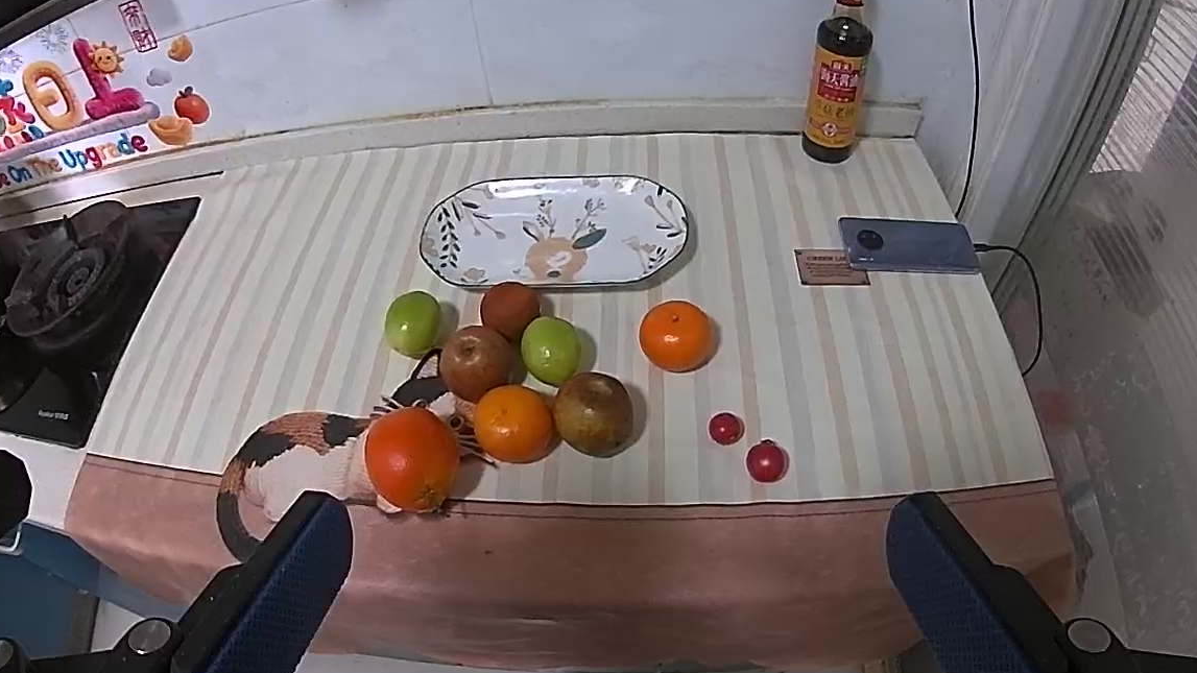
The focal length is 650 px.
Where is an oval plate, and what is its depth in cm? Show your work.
Position in the image: (602, 227)
Edges: (421, 237), (687, 227)
Apparent size = √((687 − 421)² + (237 − 227)²) = 266 px
Actual size ≈ 27.6 cm
Distance from the camera = focal length × actual size ÷ apparent size = 650 × 27.6 ÷ 266 = 67.4 cm
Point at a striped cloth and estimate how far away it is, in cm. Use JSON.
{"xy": [886, 387], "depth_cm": 54.1}
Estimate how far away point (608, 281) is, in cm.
61.0
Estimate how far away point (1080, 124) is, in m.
0.535
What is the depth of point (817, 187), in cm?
70.7
